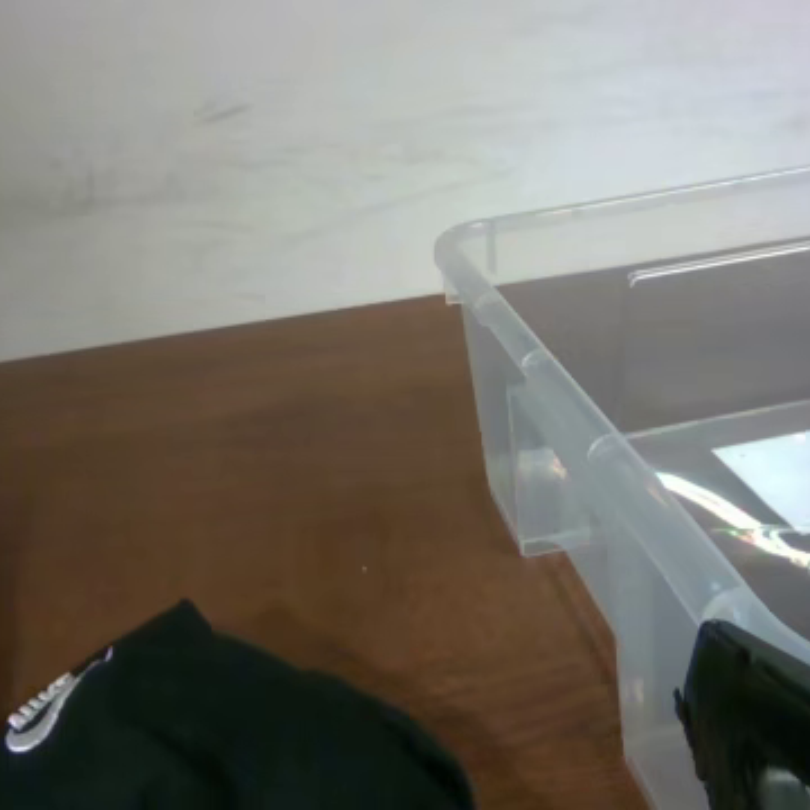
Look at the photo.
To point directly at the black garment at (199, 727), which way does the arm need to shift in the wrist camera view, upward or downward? Down from the camera's view.
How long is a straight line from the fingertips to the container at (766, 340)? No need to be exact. Estimated at 37 centimeters.
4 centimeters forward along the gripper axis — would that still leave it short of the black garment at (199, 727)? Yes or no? yes
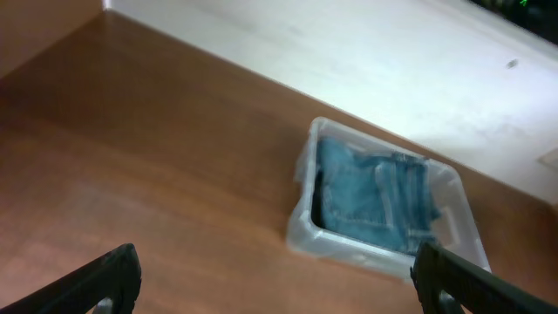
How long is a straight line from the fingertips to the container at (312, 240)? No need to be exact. Estimated at 41 centimeters.
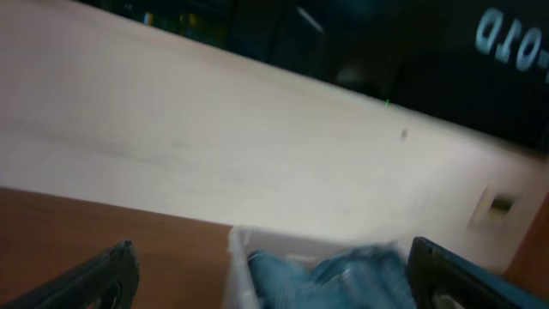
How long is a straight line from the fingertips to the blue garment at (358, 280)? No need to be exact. Estimated at 36 centimeters.
